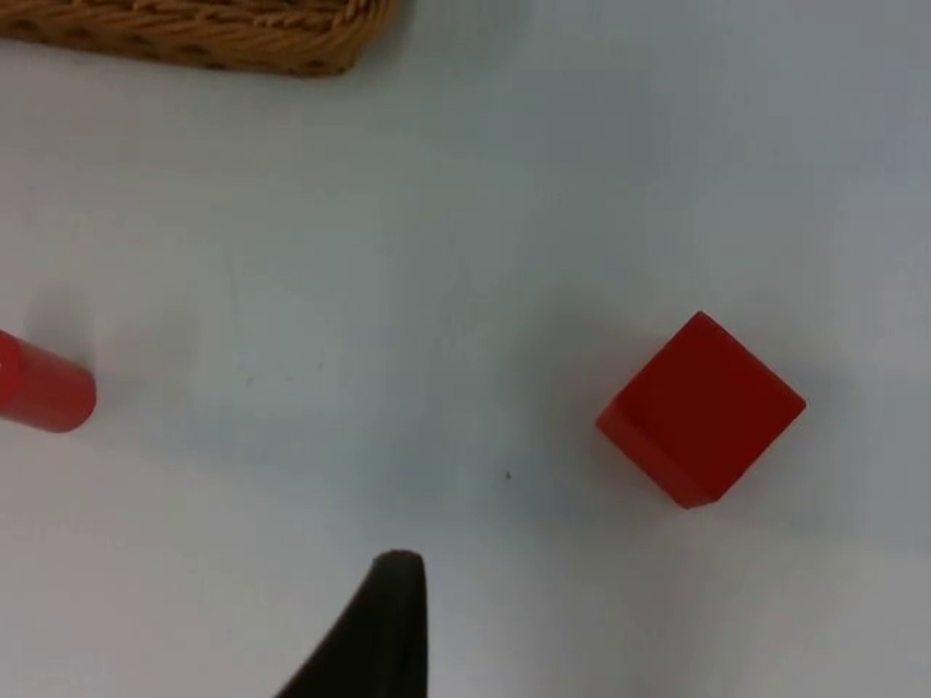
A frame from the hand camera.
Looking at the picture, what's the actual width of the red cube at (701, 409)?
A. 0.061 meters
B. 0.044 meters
A.
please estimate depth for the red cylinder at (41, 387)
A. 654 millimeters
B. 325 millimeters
B.
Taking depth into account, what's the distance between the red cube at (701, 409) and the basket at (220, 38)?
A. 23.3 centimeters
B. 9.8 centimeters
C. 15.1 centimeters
A.
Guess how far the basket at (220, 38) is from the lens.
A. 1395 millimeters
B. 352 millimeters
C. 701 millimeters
B.
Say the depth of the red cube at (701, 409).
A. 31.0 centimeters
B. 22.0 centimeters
A.
